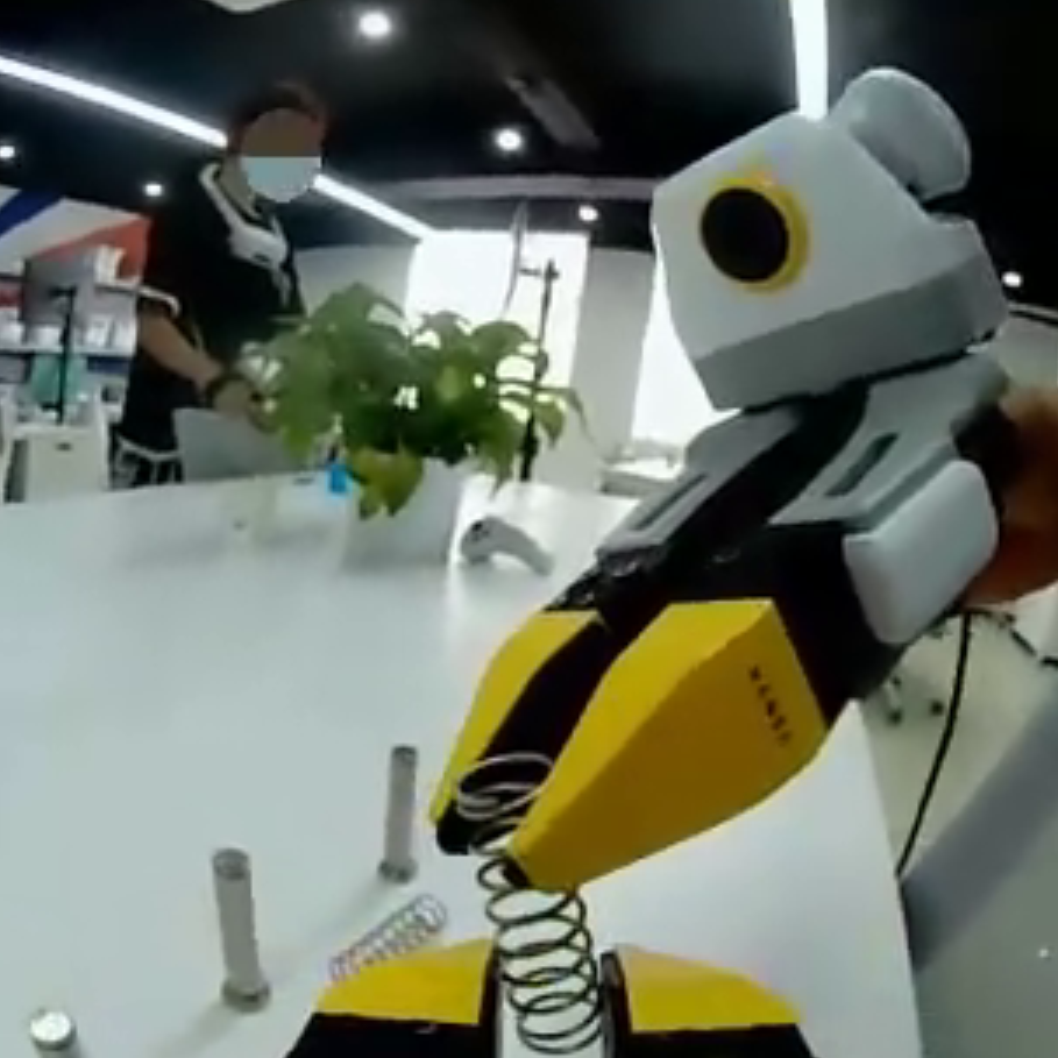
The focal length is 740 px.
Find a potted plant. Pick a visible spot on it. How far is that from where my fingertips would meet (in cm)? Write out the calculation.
Where the fingertips would meet: pixel (592, 955), depth ≈ 11.6 cm
Potted plant: pixel (431, 399), depth ≈ 77.1 cm
Forward = object depth - fingertip depth = 77.1 - 11.6 = 65.5 cm
Right of the fingertips ≈ -15.5 cm
Down from the fingertips ≈ -28.4 cm
Distance = sqrt(forward^2 + right^2 + down^2) = sqrt(65.5^2 + (-15.5)^2 + (-28.4)^2) = 73.1 cm
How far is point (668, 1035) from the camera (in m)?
0.08
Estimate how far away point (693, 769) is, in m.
0.10
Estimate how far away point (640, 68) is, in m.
3.04
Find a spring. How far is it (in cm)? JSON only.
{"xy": [424, 916], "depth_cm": 25.8}
